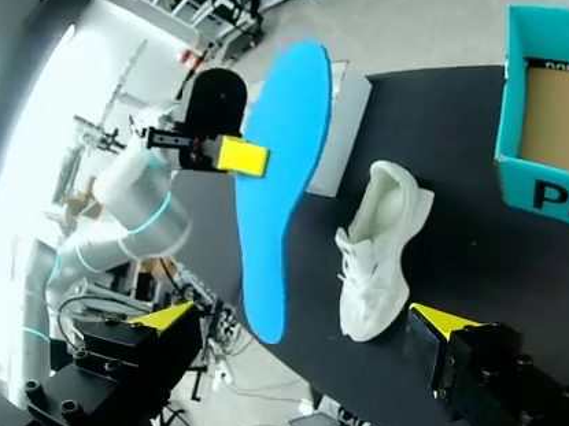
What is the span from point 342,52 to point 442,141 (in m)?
1.942

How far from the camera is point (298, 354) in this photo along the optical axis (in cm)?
55.3

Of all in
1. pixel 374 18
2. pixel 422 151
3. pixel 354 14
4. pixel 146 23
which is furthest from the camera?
pixel 146 23

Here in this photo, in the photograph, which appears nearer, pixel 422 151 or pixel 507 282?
pixel 507 282

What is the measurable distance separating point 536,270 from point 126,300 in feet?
7.780

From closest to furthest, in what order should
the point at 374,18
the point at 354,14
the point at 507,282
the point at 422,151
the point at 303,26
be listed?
the point at 507,282 < the point at 422,151 < the point at 374,18 < the point at 354,14 < the point at 303,26

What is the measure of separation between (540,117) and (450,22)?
1.620m

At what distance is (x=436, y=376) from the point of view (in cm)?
7.4

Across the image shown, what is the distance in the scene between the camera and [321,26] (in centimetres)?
235.4

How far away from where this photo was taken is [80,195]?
341.3cm

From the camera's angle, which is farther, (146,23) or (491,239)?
(146,23)

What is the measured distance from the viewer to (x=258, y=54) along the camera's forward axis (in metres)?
3.097

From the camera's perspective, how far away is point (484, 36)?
1.156 meters

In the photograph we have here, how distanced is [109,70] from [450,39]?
457.6 cm

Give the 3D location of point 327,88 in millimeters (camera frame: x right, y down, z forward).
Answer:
(26, -78, 168)

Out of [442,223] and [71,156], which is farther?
[71,156]

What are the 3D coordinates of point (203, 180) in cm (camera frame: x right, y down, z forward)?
(-31.5, -12.6, 109.6)

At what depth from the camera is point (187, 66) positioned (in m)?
4.299

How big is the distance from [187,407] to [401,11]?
374.8 cm

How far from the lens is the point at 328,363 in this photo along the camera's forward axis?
0.497 m

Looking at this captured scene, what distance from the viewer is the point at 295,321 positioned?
0.584 m

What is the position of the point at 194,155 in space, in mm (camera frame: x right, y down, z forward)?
(-89, -56, 271)

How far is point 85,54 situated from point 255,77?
303.0 centimetres
